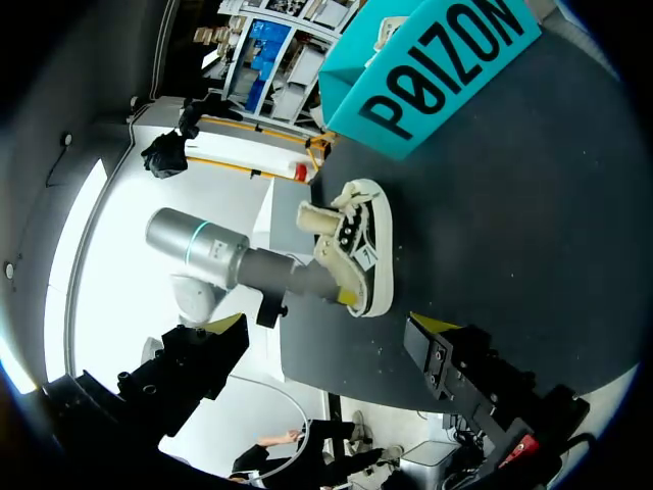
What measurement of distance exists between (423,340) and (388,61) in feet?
0.947

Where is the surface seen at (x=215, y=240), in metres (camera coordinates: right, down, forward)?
(-0.169, -0.003, 0.293)

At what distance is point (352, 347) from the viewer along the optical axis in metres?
0.403

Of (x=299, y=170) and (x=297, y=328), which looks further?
(x=299, y=170)

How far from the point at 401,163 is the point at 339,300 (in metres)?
0.263

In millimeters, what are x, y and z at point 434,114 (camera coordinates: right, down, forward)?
(161, -194, 258)

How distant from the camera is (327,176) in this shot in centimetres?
65.3

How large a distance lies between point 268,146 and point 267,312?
2.267 m

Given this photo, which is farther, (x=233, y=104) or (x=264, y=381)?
(x=233, y=104)

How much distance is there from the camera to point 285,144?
2.244 metres

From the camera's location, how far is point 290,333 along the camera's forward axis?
0.739 meters

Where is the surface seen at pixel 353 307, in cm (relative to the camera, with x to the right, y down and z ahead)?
(4.1, 10.8, 34.3)

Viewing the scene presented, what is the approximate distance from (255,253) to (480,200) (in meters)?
0.324

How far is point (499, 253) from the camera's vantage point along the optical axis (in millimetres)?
186

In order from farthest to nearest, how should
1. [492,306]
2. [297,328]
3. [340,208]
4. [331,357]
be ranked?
1. [297,328]
2. [331,357]
3. [340,208]
4. [492,306]

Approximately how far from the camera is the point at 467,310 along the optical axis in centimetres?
21.1

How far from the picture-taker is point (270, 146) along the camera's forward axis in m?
2.162

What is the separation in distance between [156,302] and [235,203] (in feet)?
3.796

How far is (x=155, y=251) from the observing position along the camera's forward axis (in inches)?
12.40

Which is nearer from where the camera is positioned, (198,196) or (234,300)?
(234,300)

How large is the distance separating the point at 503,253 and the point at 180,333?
0.937 ft

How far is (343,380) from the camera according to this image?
40.3cm

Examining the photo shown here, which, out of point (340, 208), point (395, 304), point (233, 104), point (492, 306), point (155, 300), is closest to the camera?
point (492, 306)
